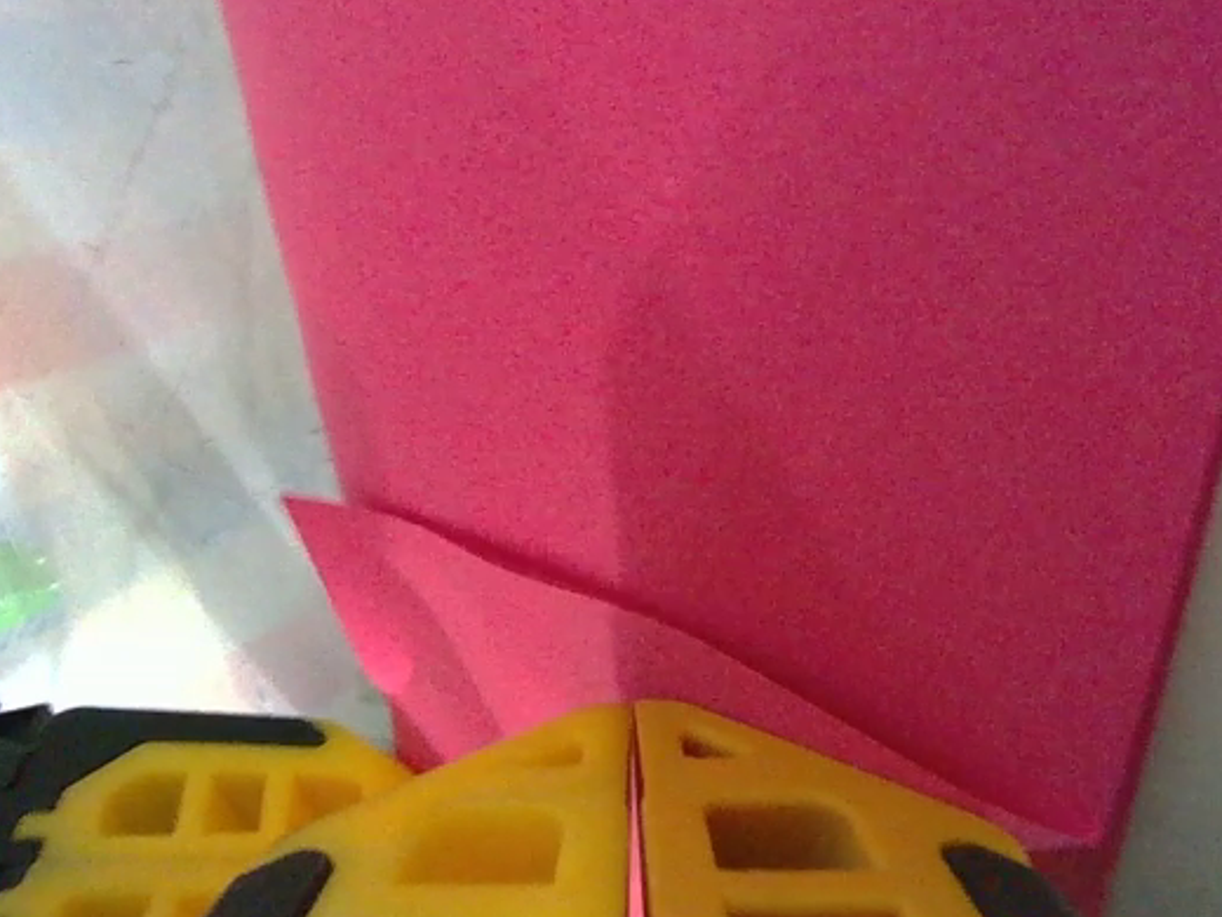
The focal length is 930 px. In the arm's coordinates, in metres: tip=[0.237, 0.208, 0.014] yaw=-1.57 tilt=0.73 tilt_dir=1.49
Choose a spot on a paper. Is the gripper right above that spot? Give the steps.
Paper: at (769, 238)
Spot straight below the gripper: (664, 725)
Offset right in the picture ~ 0.012 m
Offset up in the picture ~ 0.053 m
Picture right, in the arm's axes = (cos(yaw), sin(yaw)) = (cos(-1.57), sin(-1.57)) = (0.001, -1.000)
Picture up, in the arm's axes = (-sin(yaw), cos(yaw)) = (1.000, 0.001)
Move = offset right * picture right + offset up * picture up = 0.012 * (0.001, -1.000) + 0.053 * (1.000, 0.001) = (0.053, -0.012) m
New position = tip + move = (0.237, 0.208) + (0.053, -0.012) = (0.290, 0.196) m
Distance to move = sqrt(0.053**2 + (-0.012)**2) = 0.054 m
Lined up (within 0.02 m)? 0.054 >= 0.02, so no
